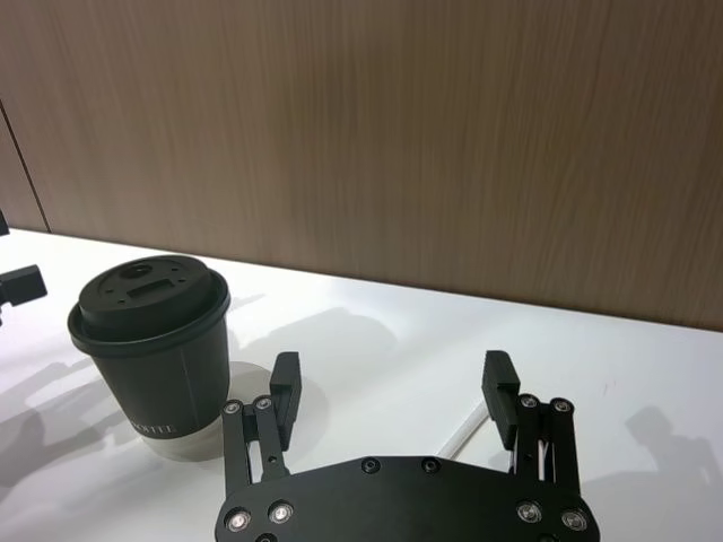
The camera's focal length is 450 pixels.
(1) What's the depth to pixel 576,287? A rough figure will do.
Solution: 16 inches or so.
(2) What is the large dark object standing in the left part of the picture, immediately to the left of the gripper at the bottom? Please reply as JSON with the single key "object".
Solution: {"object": "lidded cup"}
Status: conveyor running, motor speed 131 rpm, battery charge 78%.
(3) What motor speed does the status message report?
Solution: 131 rpm
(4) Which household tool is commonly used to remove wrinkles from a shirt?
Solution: A clothes iron
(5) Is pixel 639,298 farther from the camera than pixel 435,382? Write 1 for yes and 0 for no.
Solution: 1
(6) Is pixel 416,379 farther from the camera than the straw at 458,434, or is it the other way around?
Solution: I think pixel 416,379.
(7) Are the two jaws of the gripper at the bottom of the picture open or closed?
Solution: The two jaws are open, with a wide gap between them.
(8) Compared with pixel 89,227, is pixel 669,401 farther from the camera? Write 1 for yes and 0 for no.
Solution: 0
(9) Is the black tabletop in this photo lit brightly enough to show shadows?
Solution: The tabletop is white rather than black, and shadows are clearly visible on it.
